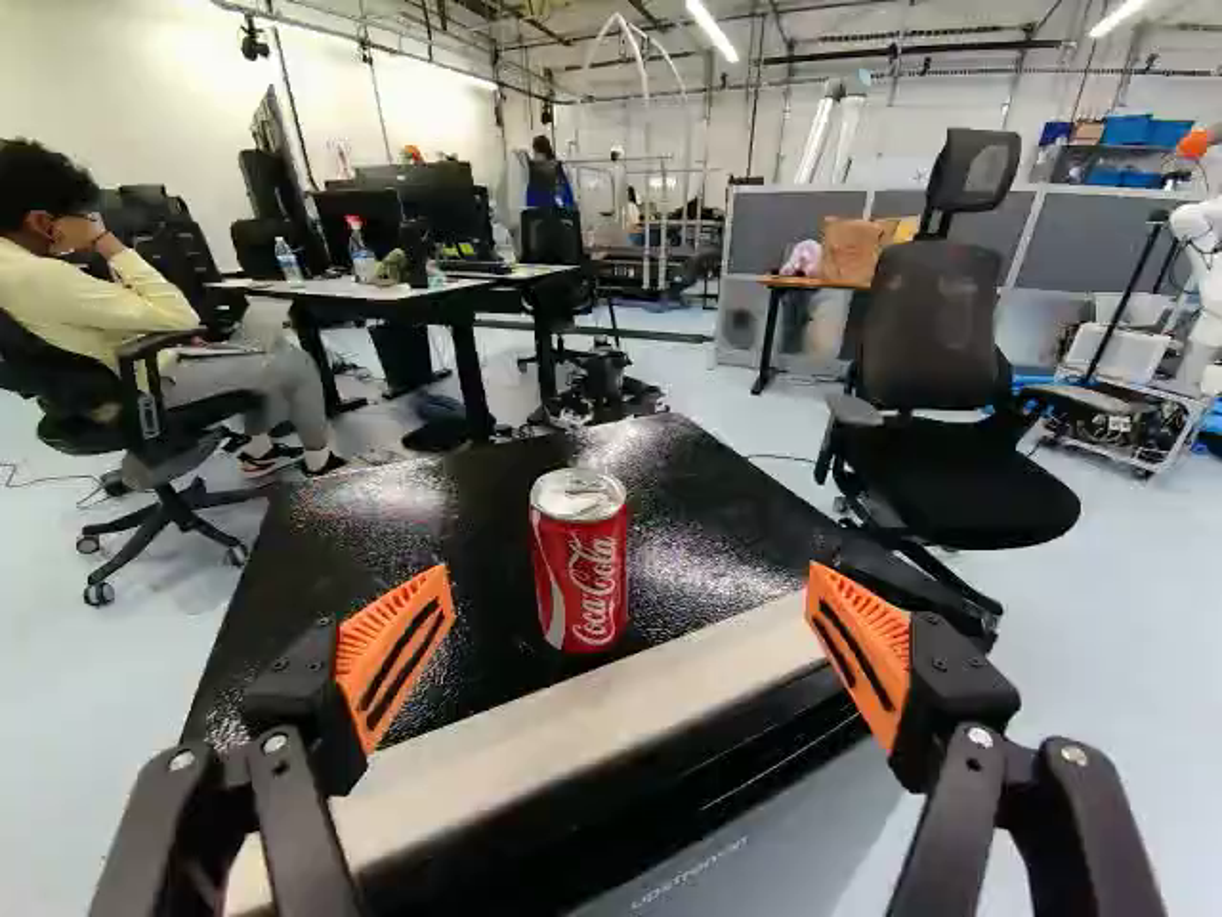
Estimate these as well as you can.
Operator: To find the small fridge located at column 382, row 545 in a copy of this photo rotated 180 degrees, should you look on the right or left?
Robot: right
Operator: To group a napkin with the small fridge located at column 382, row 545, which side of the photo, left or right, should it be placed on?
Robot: left
